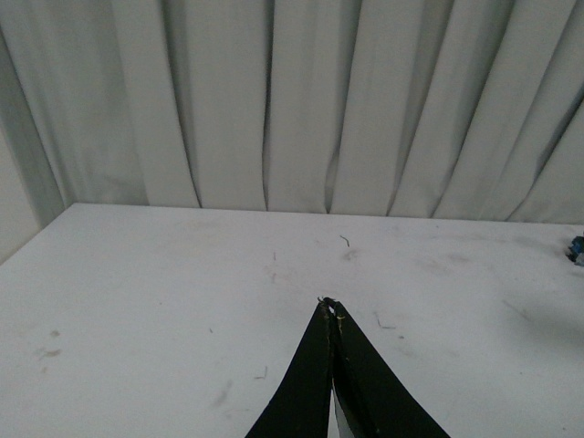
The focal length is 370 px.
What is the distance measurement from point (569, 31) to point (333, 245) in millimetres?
432

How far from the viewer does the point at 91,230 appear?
0.617 metres

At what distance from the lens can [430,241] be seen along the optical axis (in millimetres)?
618

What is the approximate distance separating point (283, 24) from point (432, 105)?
0.244m

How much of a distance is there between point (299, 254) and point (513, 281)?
323 mm

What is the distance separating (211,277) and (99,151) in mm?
307

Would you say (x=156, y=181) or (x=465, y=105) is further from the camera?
(x=156, y=181)

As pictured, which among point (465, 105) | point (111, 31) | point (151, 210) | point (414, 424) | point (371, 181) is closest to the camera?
point (414, 424)

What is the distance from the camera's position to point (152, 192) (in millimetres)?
657

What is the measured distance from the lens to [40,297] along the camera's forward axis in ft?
1.579

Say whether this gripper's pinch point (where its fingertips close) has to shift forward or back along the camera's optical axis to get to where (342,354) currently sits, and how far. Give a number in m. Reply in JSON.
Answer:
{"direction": "back", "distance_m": 0.024}

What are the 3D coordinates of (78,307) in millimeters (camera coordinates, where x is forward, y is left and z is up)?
(466, 275, -107)

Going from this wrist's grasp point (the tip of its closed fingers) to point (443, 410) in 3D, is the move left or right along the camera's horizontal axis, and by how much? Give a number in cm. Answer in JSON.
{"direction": "right", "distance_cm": 14.2}

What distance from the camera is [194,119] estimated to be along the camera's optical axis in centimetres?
56.7

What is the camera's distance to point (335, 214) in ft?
2.240

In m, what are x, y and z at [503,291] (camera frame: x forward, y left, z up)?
(0.519, -0.304, -0.096)

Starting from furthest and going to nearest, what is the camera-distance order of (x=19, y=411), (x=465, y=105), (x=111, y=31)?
(x=465, y=105) > (x=111, y=31) > (x=19, y=411)

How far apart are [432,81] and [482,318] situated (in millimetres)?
333

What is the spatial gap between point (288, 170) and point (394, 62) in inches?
9.15

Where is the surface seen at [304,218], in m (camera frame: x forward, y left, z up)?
(0.667, -0.023, 0.011)

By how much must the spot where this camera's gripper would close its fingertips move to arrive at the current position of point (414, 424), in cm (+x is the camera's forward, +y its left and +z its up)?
(-4.1, -1.2, -1.2)

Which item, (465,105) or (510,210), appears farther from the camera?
(510,210)

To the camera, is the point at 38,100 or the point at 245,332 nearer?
the point at 245,332

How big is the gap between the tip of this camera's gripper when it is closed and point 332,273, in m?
0.444

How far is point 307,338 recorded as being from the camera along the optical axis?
0.267 feet

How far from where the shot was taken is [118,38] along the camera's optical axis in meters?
0.493

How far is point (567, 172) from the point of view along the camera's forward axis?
0.605 meters
